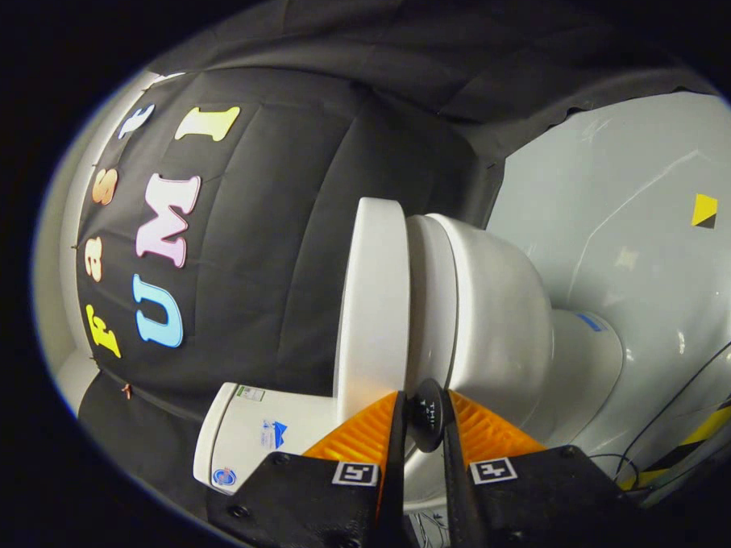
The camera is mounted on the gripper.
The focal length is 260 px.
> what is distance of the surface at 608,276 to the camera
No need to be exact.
22 centimetres
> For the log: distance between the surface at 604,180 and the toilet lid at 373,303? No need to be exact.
38 centimetres
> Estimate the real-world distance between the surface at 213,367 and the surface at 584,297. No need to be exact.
113 centimetres
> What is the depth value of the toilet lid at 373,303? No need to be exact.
13 centimetres
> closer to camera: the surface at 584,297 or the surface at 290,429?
the surface at 584,297
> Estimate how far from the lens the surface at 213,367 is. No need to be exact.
84 centimetres
